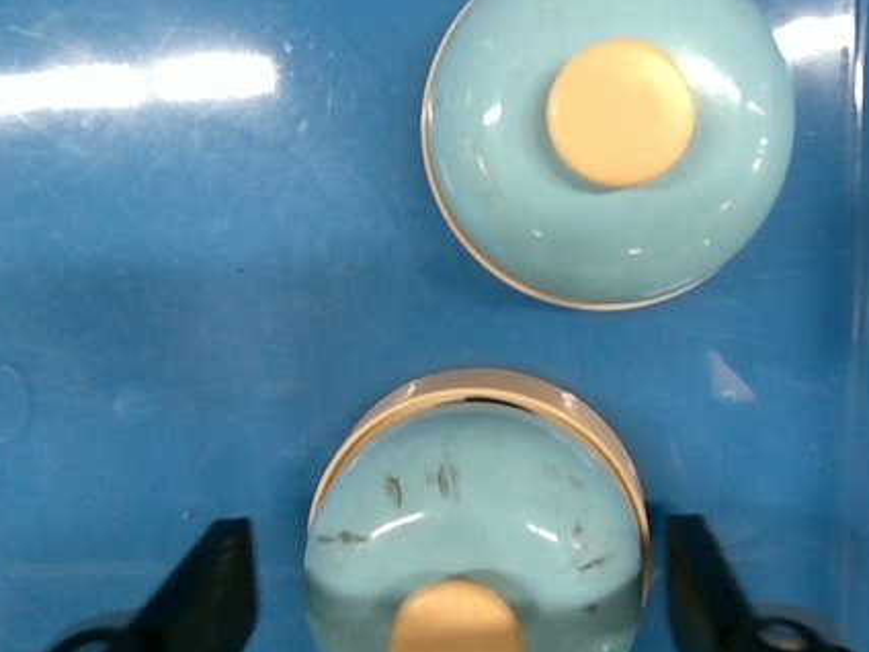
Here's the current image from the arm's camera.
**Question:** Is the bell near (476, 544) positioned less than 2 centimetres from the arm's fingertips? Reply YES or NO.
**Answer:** NO

